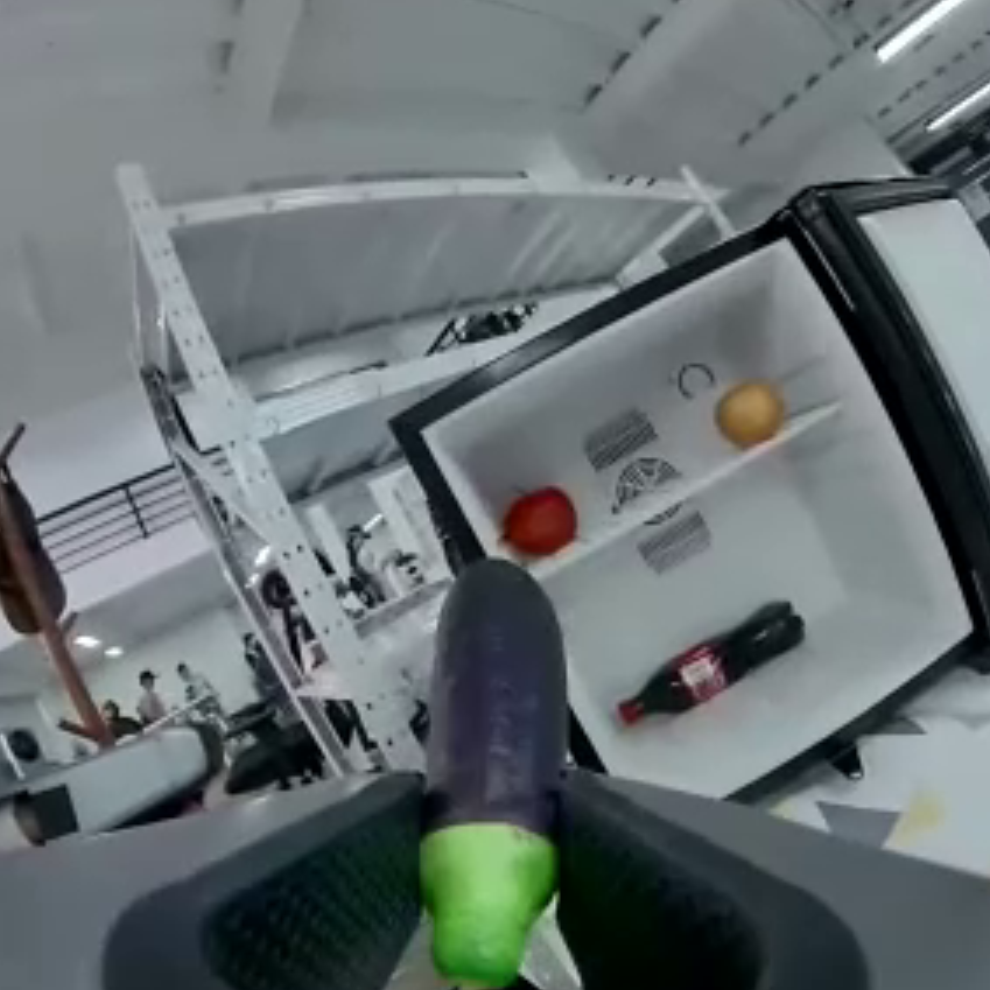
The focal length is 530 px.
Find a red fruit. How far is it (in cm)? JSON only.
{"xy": [540, 519], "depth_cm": 56.7}
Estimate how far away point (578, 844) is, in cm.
9.4
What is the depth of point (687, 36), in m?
1.97
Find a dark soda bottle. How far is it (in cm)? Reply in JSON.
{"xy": [774, 631], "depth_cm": 57.0}
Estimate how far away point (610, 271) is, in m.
2.15
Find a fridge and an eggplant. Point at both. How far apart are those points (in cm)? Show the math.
Fridge: at (921, 484), depth ≈ 42.0 cm
Eggplant: at (501, 662), depth ≈ 11.8 cm
Difference across the image ≈ 40.6 cm
Depth difference = 42.0 - 11.8 = 30.2 cm
Total distance = √(difference across the image² + depth difference²) = √(40.6² + 30.2²) = 50.6 cm
